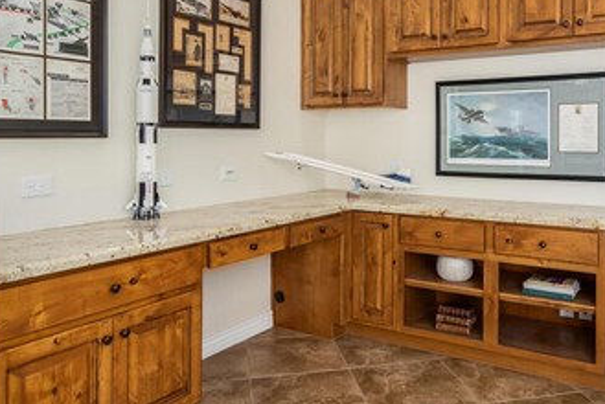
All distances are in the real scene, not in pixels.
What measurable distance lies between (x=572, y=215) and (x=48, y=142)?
2.58 m

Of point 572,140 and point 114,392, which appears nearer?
point 114,392

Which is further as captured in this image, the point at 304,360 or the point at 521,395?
the point at 304,360

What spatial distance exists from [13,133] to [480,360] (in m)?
2.65

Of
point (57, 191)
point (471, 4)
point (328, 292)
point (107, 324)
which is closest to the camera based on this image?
point (107, 324)

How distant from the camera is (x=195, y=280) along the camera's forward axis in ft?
7.89

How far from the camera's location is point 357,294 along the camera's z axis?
11.2 feet

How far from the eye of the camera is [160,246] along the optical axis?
7.27 feet

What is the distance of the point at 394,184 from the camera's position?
11.6 feet

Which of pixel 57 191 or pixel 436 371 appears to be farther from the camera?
pixel 436 371

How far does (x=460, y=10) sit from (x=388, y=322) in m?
1.99

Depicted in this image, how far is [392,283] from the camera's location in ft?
10.8

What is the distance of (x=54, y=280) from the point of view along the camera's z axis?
1.91 meters

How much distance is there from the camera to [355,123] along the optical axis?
3.97m

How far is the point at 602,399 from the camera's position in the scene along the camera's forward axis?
2.60m

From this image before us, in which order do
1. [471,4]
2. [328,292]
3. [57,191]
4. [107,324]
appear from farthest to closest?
[328,292], [471,4], [57,191], [107,324]

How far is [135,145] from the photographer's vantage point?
2777 mm

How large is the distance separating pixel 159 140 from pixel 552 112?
2349 mm

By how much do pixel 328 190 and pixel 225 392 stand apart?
1725 millimetres

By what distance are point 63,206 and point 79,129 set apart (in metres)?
0.36

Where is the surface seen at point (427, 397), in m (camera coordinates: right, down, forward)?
(0.65, 0.97, 2.71)

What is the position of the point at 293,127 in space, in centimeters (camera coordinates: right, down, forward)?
(-5, -56, 384)

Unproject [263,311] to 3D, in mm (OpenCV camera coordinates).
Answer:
(-241, 729, 3757)
